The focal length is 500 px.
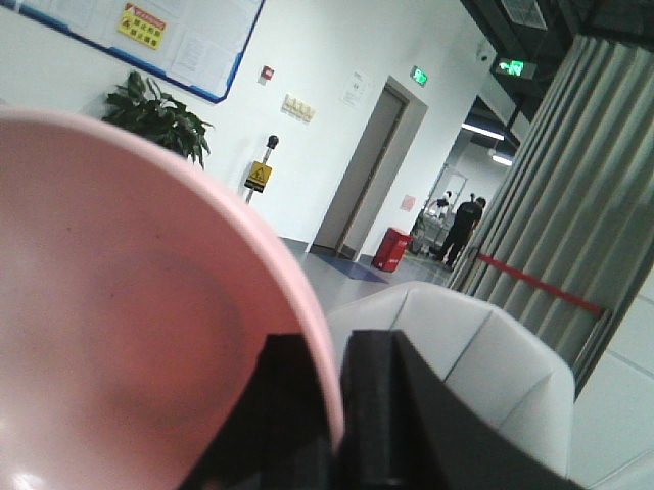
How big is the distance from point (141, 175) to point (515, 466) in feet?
0.357

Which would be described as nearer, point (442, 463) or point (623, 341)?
point (442, 463)

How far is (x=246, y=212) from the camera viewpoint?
3.77 inches

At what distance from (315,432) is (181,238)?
0.081m

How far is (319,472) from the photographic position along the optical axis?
7.3 centimetres

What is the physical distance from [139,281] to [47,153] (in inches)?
1.85

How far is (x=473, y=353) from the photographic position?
3.115 ft

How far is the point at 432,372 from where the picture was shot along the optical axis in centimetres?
9.2

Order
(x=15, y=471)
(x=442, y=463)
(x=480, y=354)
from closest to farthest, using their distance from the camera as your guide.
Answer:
1. (x=442, y=463)
2. (x=15, y=471)
3. (x=480, y=354)

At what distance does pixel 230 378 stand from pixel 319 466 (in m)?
0.085

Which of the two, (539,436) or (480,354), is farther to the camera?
(480,354)

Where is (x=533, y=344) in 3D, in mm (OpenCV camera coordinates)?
(382, 203, 922)

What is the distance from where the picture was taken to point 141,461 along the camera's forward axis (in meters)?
0.154

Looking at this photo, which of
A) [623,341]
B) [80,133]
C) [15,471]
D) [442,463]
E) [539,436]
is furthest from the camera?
[623,341]

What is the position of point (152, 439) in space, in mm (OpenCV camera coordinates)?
(-53, 64, 156)

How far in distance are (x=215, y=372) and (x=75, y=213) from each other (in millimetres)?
62

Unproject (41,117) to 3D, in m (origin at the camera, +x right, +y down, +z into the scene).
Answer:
(-0.063, -0.026, 0.113)

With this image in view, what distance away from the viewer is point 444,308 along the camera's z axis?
3.241 ft

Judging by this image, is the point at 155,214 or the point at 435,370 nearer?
the point at 155,214

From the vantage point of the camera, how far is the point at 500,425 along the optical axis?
2.792 ft

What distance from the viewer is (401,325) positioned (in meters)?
0.984

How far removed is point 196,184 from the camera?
0.098 m

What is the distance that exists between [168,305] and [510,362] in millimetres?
862
